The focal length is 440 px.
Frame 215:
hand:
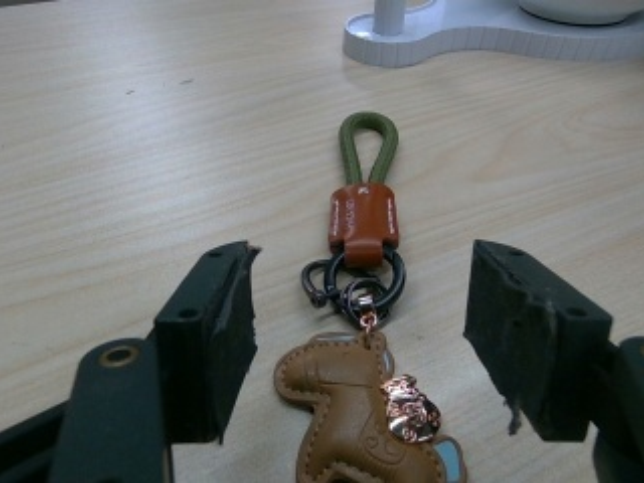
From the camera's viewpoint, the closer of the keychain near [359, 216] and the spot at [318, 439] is the spot at [318, 439].
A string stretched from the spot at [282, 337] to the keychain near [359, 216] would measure 5 centimeters.
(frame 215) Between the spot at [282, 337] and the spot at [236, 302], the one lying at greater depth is the spot at [282, 337].
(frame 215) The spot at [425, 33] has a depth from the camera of 28 centimeters.
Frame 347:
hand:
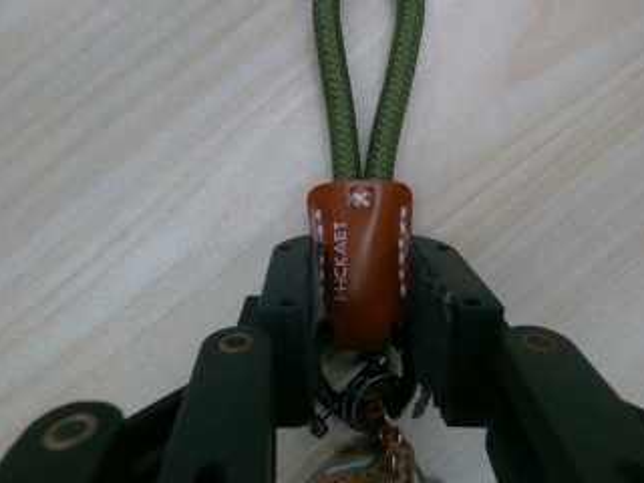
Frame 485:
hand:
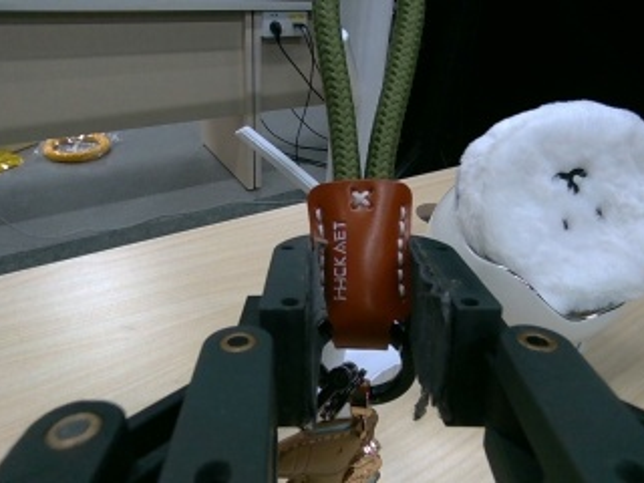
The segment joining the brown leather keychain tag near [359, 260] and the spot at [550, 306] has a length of 19 centimeters.
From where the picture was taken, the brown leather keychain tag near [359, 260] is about 10 centimeters away.
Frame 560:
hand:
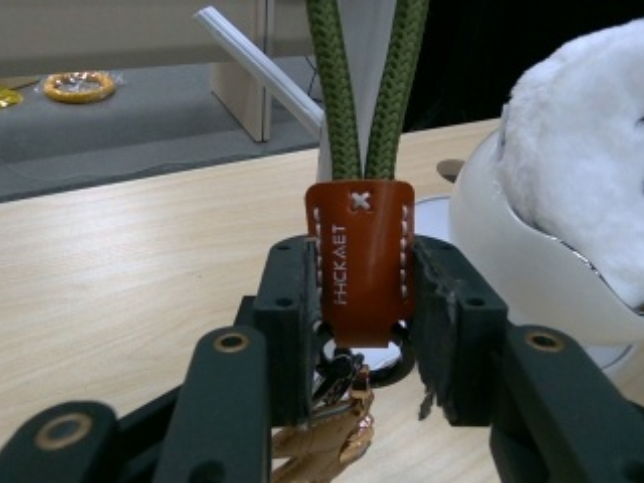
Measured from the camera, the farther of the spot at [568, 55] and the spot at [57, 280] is the spot at [57, 280].
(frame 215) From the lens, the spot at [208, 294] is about 7 centimeters away.
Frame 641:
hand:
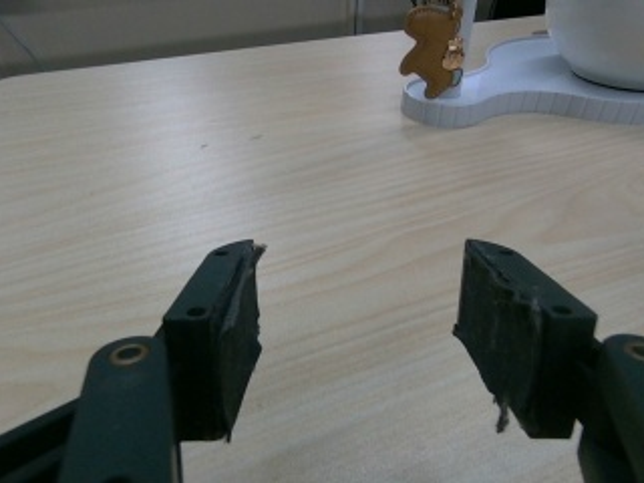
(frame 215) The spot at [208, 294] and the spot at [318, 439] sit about 6 centimeters from each other.
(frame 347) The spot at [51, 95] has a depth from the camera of 11 centimeters.
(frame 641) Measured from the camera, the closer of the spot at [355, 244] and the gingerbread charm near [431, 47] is the spot at [355, 244].
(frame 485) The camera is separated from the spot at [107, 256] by 37 centimeters.
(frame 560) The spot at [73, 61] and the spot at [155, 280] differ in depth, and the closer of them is the spot at [155, 280].
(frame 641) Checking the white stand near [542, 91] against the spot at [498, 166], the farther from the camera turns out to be the white stand near [542, 91].
